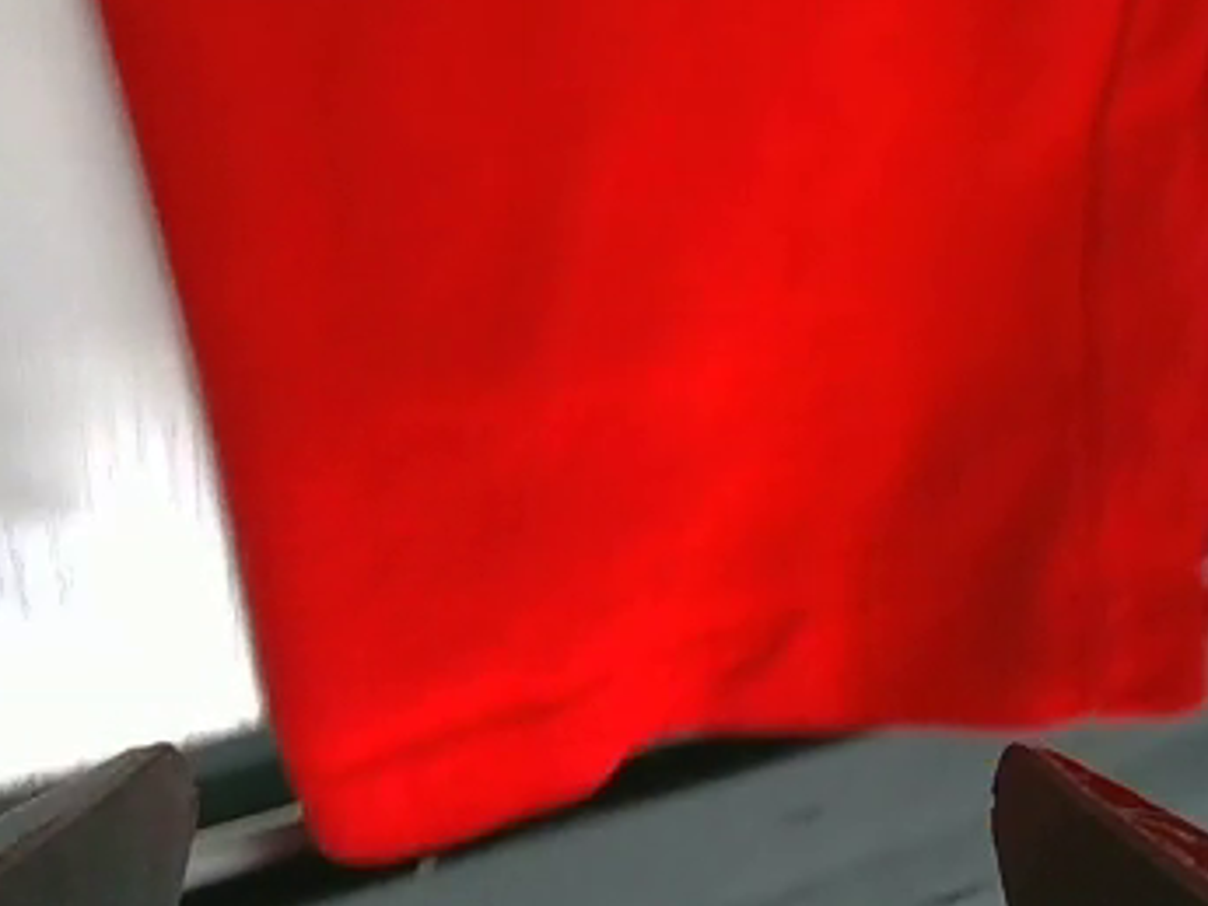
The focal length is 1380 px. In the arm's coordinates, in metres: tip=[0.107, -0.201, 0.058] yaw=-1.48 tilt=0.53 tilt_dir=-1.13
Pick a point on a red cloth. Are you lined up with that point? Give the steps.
Red cloth: at (782, 215)
Where the gripper would land: (401, 572)
Offset right in the picture ≈ 0.056 m
Offset up in the picture ≈ 0.037 m
Picture right, in the arm's axes = (cos(yaw), sin(yaw)) = (cos(-1.48), sin(-1.48)) = (0.091, -0.996)
Picture up, in the arm's axes = (-sin(yaw), cos(yaw)) = (0.996, 0.091)
Move = offset right * picture right + offset up * picture up = 0.056 * (0.091, -0.996) + 0.037 * (0.996, 0.091) = (0.042, -0.052) m
Target = tip + move = (0.107, -0.201) + (0.042, -0.052) = (0.149, -0.253) m
Length of the move = sqrt(0.042^2 + (-0.052)^2) = 0.067 m
Lined up (within 0.02 m)? 0.067 >= 0.02, so no
